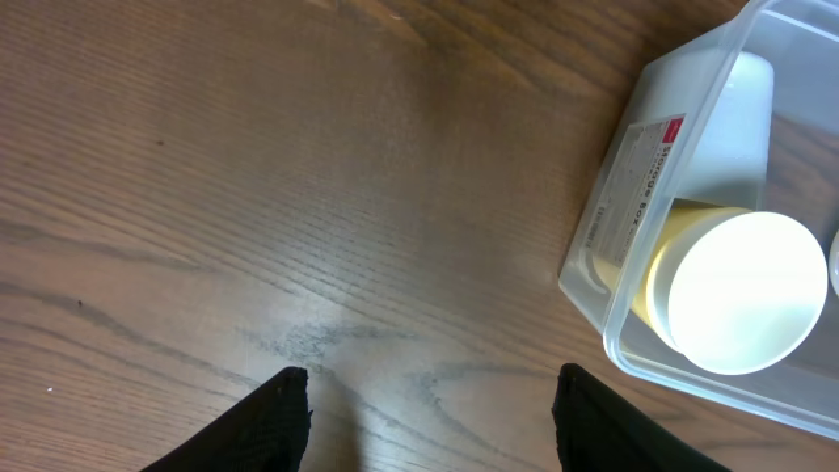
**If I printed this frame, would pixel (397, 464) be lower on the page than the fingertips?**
yes

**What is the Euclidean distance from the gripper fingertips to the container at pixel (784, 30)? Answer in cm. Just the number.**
24

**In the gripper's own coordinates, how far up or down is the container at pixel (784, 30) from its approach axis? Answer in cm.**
7 up

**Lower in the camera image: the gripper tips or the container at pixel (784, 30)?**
the gripper tips

